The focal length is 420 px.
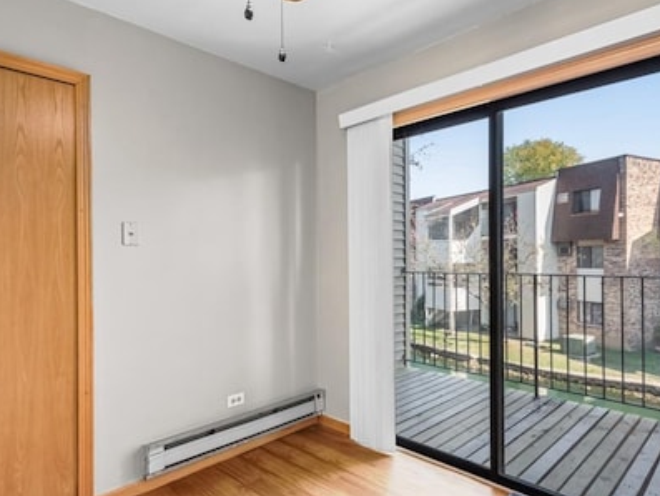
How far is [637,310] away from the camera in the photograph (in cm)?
201

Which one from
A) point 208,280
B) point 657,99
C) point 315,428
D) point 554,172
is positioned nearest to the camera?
point 657,99

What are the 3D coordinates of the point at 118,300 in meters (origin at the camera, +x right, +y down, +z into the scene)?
(-1.10, 0.28, 2.28)

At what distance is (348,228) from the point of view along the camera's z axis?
9.74 feet

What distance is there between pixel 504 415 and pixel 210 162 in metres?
2.29

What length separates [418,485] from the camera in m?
2.31

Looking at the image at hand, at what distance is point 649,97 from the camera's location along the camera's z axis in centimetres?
187

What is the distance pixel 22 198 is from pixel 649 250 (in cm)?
287

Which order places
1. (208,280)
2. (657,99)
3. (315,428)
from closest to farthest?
1. (657,99)
2. (208,280)
3. (315,428)

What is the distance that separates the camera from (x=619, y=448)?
2.28 m

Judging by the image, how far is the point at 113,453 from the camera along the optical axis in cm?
223

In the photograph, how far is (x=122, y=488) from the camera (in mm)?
2236

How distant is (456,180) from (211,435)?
2168 mm

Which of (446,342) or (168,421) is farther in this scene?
(446,342)

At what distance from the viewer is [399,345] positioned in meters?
3.49

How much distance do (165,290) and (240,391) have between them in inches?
33.1

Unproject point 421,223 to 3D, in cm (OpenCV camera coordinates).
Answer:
(66, -17, 300)

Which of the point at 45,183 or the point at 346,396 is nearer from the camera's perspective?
the point at 45,183

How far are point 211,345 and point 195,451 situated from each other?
604mm

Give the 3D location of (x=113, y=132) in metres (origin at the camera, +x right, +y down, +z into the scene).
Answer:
(-1.12, -0.60, 2.29)

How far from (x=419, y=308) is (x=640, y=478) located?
1.64m

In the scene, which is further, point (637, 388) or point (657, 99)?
point (637, 388)

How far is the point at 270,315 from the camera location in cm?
295
